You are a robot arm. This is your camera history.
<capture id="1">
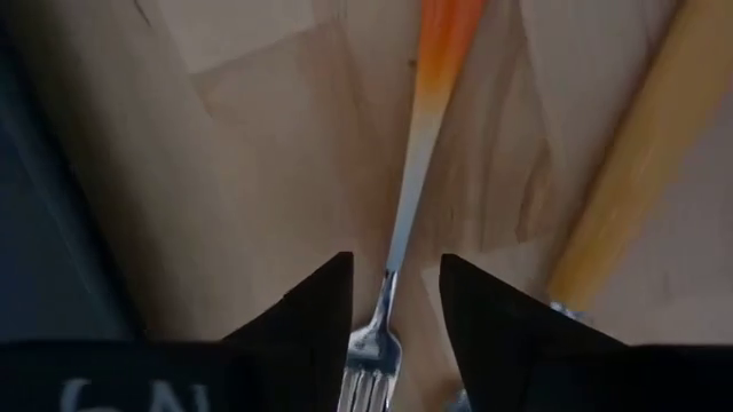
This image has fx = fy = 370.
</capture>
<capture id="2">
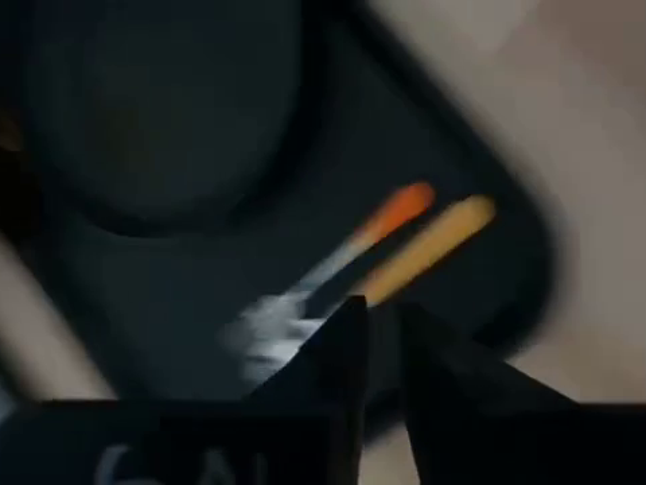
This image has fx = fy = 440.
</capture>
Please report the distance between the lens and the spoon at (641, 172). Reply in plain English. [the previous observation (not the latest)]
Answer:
About 99 mm.
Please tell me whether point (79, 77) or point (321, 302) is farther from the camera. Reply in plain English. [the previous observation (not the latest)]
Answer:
Point (79, 77), by depth.
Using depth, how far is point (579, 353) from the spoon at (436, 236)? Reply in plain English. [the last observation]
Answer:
~106 mm
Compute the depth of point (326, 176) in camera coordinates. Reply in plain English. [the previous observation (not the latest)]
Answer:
Its depth is about 110 mm.
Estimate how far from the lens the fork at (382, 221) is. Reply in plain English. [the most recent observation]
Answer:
Approximately 278 mm.
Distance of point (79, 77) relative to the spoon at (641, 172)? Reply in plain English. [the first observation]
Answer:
It comes to 158 mm.
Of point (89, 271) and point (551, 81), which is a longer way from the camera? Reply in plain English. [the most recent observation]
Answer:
The farther one is point (89, 271).
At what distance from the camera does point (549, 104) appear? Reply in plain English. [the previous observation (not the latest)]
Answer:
Estimated at 101 mm.
